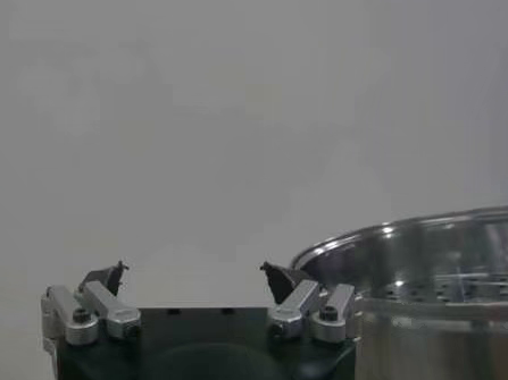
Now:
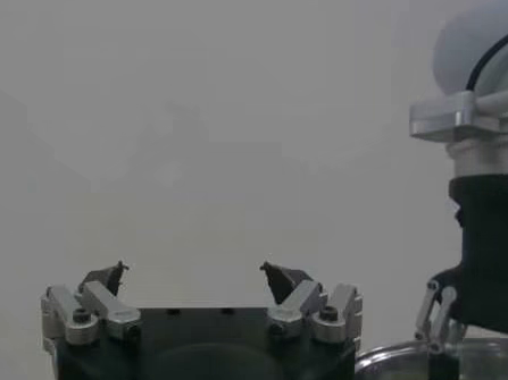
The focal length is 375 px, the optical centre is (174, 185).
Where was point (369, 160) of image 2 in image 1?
[318, 76]
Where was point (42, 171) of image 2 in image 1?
[0, 119]
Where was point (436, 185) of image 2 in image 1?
[382, 94]
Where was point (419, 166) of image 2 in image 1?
[365, 77]
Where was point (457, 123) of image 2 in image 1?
moved
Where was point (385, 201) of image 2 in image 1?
[336, 114]
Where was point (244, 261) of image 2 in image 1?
[209, 185]
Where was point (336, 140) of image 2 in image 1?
[286, 59]
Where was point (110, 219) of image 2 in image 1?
[76, 159]
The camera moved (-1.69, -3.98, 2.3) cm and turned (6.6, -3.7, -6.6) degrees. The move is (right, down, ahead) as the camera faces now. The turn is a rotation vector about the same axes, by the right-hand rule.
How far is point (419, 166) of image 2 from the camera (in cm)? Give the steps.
Same point in image 1: (365, 77)
Lens distortion: small
Corrected for the turn = (365, 77) rotated by (-6.6, 3.7, 6.6) degrees = (401, 143)
Shift in y = 143 - 166 = -23 px
Pixels from centre = 143 - 185 = -42 px
Depth = (focal length * move down - pixels from centre * move ahead) / shift = (375 * (-3.98) - (-42) * 2.3) / (-23) = (-1492.5 - (-96.6)) / (-23) = -1395.9 / (-23) = 60.7 cm
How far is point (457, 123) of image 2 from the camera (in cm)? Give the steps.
Same point in image 1: it moved, so can't triangulate
Depth by eye ~ 23.5 cm
